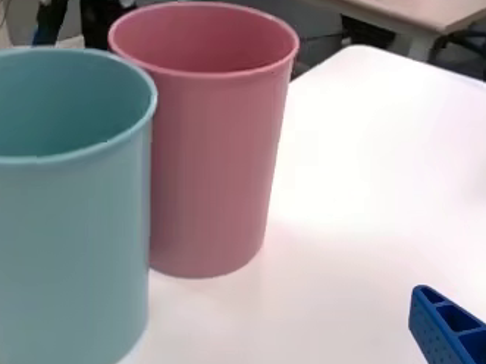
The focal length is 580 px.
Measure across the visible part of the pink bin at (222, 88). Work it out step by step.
Actual size ≈ 26.3 cm
Edges: (197, 4), (246, 263)
Size in the image = √((246 − 197)² + (263 − 4)²) = 264 px
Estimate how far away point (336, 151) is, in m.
0.77
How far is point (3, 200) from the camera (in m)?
0.35
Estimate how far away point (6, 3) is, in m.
1.90
